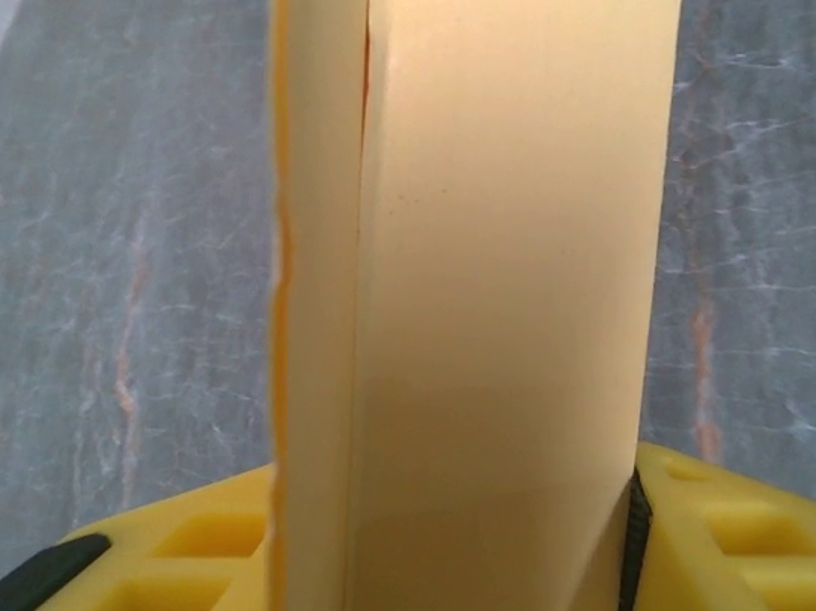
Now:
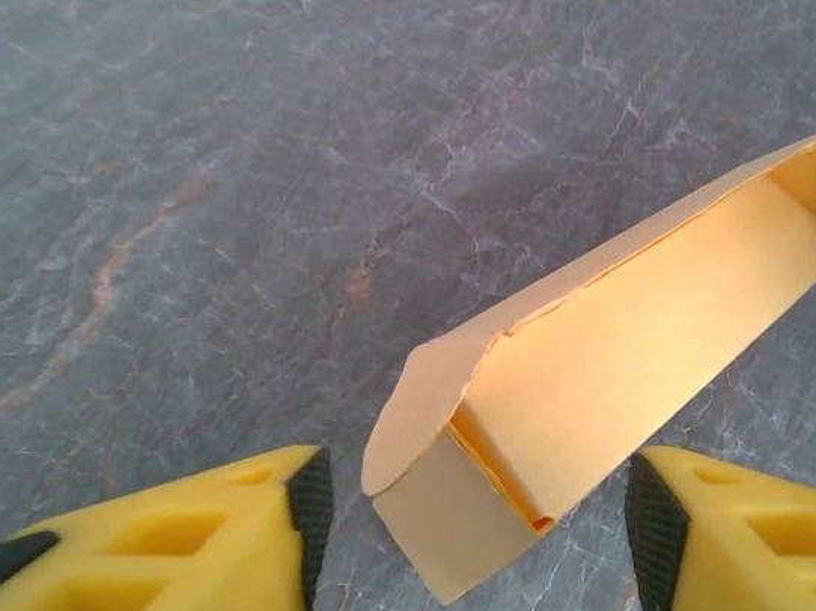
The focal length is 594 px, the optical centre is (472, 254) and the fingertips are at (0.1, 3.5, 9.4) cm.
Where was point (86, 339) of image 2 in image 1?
[135, 445]
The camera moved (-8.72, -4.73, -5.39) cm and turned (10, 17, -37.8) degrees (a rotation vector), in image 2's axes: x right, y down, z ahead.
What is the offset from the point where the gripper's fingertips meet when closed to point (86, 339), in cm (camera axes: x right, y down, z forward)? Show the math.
Match in image 1: (135, 445)
Lens distortion: small
With the camera's turn undone = (135, 445) rotated by (-10, -17, 37.8) degrees = (-279, 223)
Disparity in x = -279 - 86 = -365 px
Pixels from centre = -279 - 472 = -751 px
Depth = (focal length * move right - pixels from centre * move ahead) / disparity = (594 * (-8.72) - (-751) * (-5.39)) / (-365) = (-5179.68 - 4047.89) / (-365) = -9227.57 / (-365) = 25.3 cm
Right of the camera ≈ -16.7 cm
Down from the camera ≈ 3.7 cm
From the fingertips = (right, down, depth) - fingertips = (-16.7, 3.7, 25.3) - (0.1, 3.5, 9.4) = (-16.8, 0.2, 15.9) cm
Would the fingertips close on that exact spot? no
